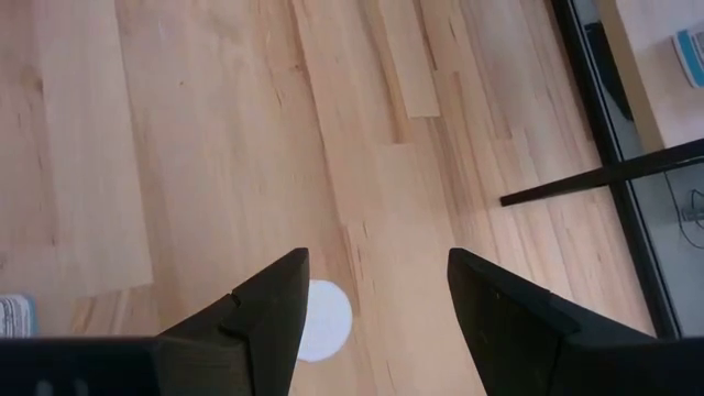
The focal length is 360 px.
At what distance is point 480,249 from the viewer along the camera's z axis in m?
0.351

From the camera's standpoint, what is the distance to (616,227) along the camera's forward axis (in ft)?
1.488

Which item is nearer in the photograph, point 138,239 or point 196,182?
point 138,239

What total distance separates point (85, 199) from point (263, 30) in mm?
188

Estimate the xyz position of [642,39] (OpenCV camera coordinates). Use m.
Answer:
(0.218, -0.120, 0.264)

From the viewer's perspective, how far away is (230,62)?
282 mm

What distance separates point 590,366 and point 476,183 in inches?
13.01

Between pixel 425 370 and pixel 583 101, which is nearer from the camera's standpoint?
pixel 425 370

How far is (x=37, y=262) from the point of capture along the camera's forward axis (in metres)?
0.208

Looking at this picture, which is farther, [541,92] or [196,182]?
[541,92]

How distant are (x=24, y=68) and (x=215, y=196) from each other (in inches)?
5.49

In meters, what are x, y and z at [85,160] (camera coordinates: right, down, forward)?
(-0.172, -0.026, 0.228)

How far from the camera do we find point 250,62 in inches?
11.40

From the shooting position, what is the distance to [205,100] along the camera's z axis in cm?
26.8

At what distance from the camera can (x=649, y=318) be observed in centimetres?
44.6

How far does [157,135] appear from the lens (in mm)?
249

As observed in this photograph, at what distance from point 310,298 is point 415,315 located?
0.136 m
